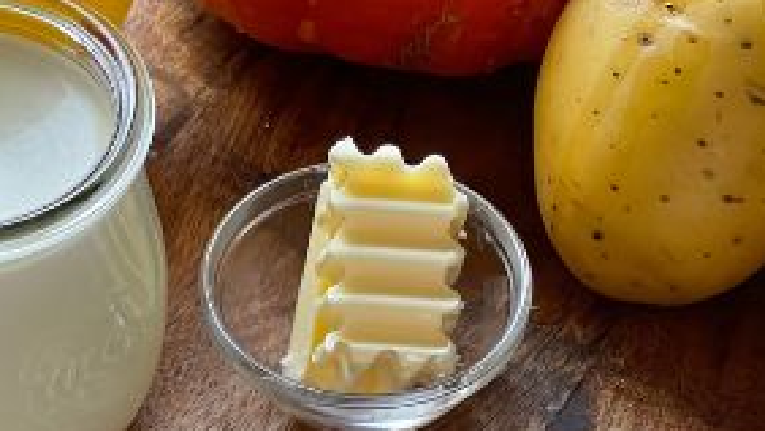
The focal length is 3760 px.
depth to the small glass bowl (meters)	0.829
